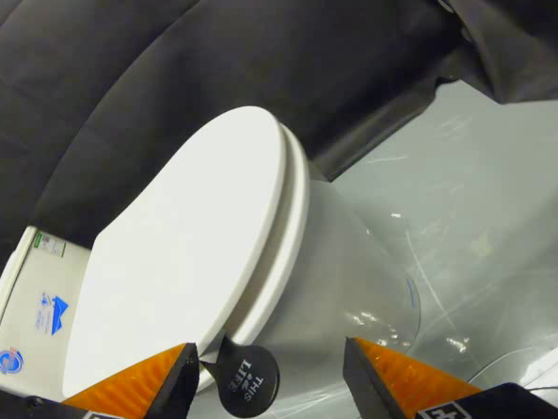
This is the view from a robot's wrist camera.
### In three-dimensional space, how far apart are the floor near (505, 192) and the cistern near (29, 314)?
93.5 centimetres

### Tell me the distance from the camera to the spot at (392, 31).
61.5 centimetres

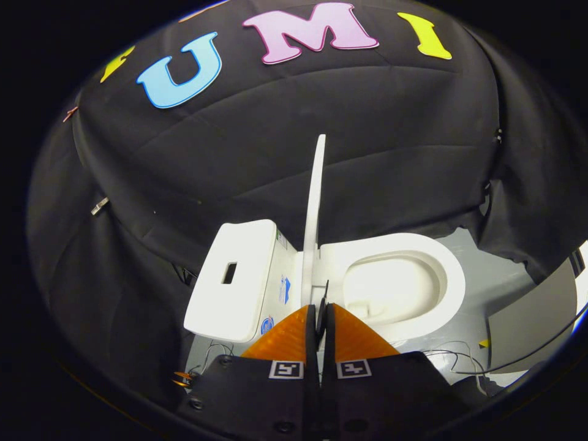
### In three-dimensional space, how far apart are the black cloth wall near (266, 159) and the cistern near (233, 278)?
44.2 centimetres

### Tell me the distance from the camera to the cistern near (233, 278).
42.2 centimetres

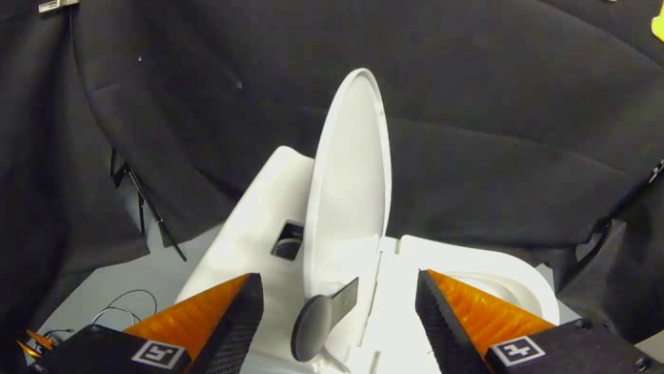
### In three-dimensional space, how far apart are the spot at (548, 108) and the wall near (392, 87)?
38.8 centimetres

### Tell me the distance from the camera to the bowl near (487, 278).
62.5 centimetres

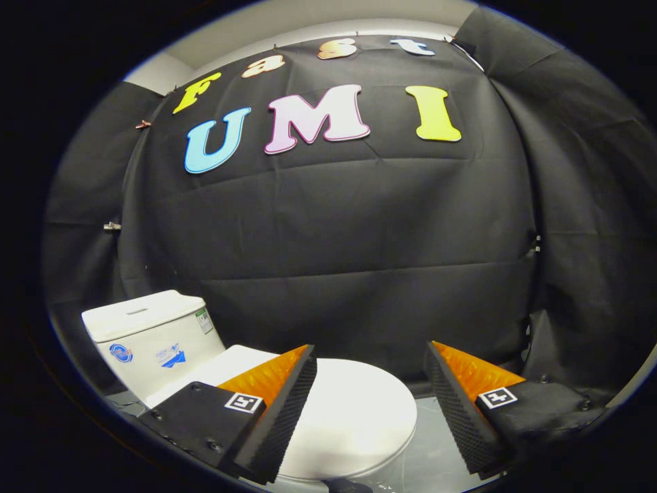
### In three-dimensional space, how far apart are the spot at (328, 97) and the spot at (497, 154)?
64.4 centimetres

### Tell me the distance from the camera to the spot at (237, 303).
73.0 centimetres

